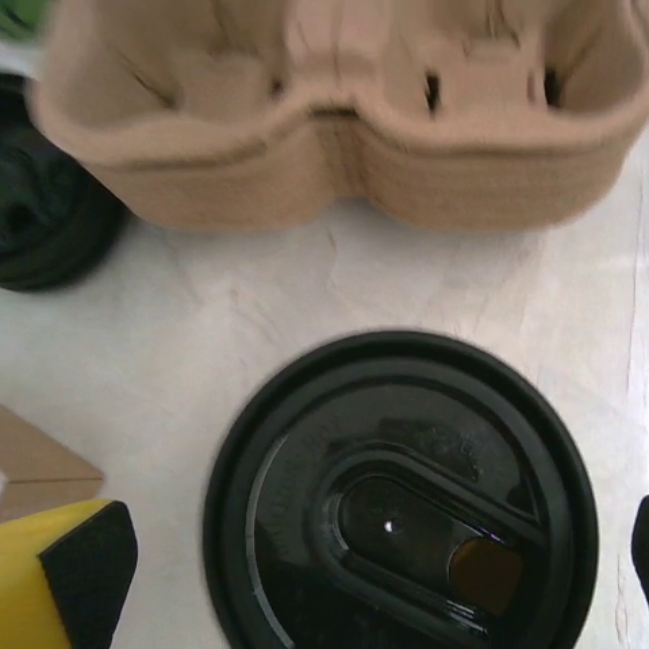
1. What's the approach distance from the fingertips to the black lid at [400, 500]? Reply in plain English.
Approximately 2.8 cm.
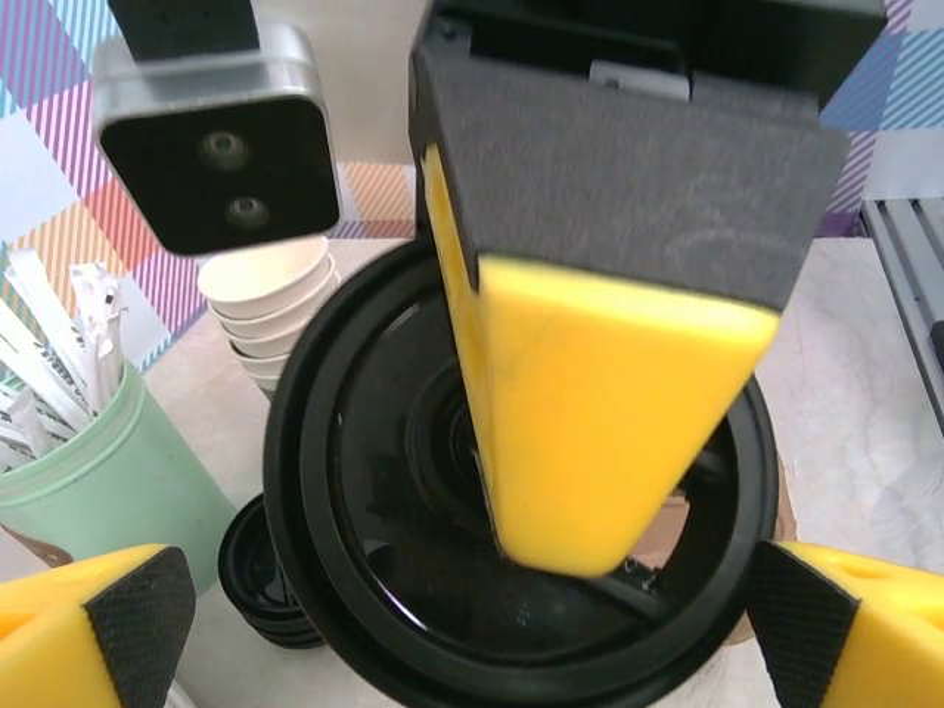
2. What's the approach distance from the fingertips to the cup at [126, 486]? Reply in plain English.
Approximately 20.0 cm.
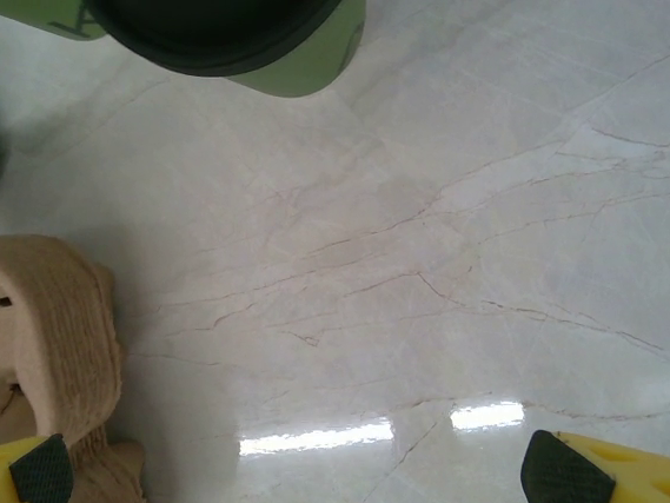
3. What's the approach distance from the fingertips to the black lid at [201, 38]? Reply in plain English.
Approximately 6.7 cm.
